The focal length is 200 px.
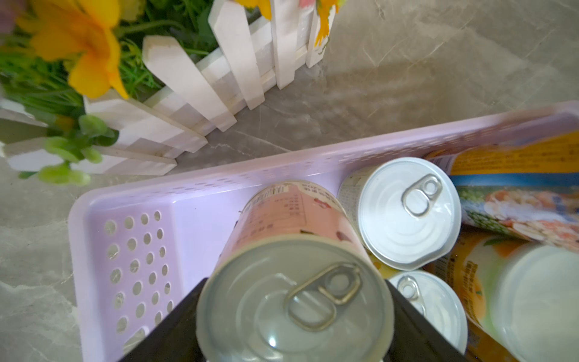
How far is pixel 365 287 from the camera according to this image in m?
0.08

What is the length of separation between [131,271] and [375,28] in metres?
0.30

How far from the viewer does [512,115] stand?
0.13m

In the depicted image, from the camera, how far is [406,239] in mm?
148

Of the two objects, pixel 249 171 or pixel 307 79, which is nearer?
pixel 249 171

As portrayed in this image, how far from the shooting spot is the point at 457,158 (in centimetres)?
15.6

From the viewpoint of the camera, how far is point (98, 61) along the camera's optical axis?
2.48 inches

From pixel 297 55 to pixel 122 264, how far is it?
204mm

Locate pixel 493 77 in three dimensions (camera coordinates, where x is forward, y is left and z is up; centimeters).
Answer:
(21.8, -22.0, 9.9)

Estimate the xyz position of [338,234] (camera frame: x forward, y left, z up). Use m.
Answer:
(0.078, -0.018, -0.021)

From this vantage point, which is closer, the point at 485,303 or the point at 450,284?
the point at 485,303

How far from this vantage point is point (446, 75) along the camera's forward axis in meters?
0.22

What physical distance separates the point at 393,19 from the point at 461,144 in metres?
0.15

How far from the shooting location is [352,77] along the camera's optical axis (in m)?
0.21

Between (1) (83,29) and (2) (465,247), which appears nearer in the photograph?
(1) (83,29)

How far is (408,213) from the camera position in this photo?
148 mm
